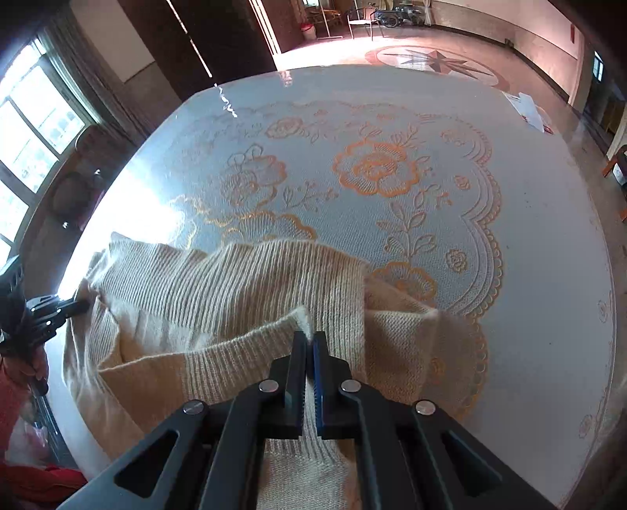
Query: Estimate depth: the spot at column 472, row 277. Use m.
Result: 0.171m
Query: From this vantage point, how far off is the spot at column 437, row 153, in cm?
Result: 23.7cm
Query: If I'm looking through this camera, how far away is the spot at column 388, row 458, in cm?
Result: 4.6cm
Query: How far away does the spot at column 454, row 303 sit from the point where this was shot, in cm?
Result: 16.7cm
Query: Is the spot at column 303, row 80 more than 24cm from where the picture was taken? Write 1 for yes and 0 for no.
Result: 1
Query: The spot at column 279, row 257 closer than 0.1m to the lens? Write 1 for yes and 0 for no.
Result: 0
